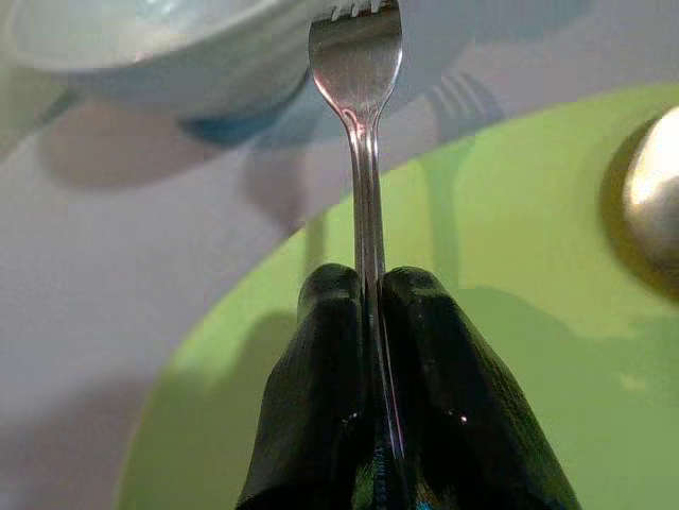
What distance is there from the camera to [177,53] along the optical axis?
12.1 cm

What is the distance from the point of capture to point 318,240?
13.5 cm

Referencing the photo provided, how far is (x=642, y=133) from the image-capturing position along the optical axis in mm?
121

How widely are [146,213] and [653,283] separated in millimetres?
179

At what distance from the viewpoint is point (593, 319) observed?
10.7 cm

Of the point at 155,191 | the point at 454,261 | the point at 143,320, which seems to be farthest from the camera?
the point at 155,191

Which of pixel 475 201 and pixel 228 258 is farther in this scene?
pixel 228 258

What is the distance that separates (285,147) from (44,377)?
4.84 inches

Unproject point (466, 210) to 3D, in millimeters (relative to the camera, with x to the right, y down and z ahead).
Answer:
(38, -12, 130)

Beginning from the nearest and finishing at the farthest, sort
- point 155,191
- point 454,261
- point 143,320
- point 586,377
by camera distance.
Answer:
point 586,377 < point 454,261 < point 143,320 < point 155,191

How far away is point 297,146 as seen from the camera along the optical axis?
0.179 meters

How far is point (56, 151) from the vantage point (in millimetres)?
227

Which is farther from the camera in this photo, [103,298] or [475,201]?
[103,298]

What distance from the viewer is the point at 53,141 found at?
0.233 meters

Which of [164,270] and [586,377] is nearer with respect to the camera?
[586,377]

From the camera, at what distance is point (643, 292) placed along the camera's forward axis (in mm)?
106

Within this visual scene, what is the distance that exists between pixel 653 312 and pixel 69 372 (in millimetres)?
176

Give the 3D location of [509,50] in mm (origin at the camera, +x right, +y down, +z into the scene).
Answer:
(71, -83, 176)

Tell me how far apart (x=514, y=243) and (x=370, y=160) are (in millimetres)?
47

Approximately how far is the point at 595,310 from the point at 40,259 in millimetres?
207

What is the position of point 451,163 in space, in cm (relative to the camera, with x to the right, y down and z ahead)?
(3.6, -2.8, 13.7)

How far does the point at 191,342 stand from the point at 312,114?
0.363ft

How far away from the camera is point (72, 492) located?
124 millimetres
